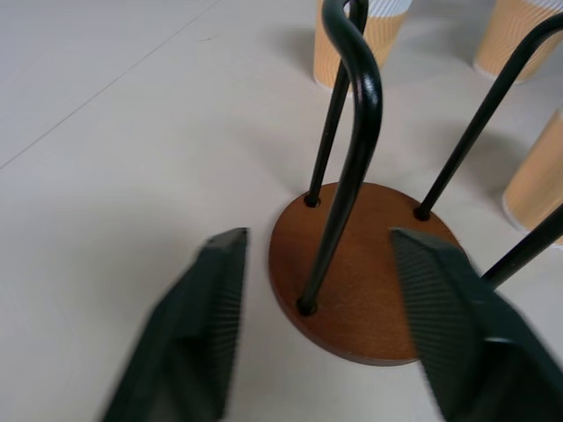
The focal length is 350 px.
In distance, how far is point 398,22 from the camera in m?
0.236

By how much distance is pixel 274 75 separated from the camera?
284mm

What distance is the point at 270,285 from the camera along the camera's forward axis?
170 millimetres

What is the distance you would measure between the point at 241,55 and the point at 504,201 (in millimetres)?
235

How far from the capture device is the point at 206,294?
0.067 m

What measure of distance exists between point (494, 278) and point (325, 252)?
0.068 meters

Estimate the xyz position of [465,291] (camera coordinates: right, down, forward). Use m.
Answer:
(0.035, 0.015, 0.066)

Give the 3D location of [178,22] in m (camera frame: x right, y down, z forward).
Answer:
(-0.102, -0.187, 0.334)

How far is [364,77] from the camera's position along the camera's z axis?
7.5 centimetres

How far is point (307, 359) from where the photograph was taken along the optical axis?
5.77 inches

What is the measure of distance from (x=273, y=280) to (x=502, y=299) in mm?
113

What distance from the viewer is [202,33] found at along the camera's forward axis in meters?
0.323

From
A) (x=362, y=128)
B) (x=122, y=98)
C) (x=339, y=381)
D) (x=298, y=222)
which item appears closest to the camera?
(x=362, y=128)

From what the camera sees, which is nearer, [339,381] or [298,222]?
[339,381]

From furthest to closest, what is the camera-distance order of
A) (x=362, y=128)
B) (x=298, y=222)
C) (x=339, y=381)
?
(x=298, y=222) > (x=339, y=381) > (x=362, y=128)

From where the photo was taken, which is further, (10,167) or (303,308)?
(10,167)

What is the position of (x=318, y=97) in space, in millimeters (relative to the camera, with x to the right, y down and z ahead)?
(28, -92, 272)

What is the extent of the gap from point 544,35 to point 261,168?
15.0 centimetres

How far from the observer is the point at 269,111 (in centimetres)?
25.5

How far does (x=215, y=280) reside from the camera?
0.069 meters

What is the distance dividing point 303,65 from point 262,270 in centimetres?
20.1

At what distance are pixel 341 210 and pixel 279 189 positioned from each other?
0.394ft

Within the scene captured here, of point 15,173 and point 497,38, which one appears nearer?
point 15,173
